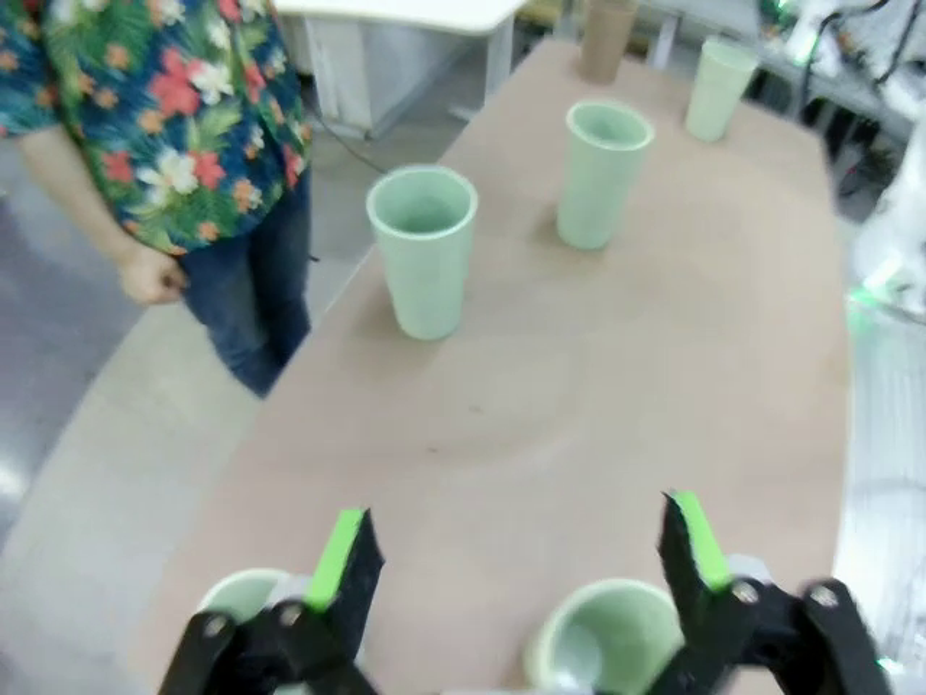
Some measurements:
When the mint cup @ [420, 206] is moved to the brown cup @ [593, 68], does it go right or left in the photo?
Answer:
right
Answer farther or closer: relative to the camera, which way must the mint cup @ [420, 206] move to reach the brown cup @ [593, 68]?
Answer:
farther
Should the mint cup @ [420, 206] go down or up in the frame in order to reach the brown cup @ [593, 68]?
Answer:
up
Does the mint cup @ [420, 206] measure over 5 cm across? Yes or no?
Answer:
yes
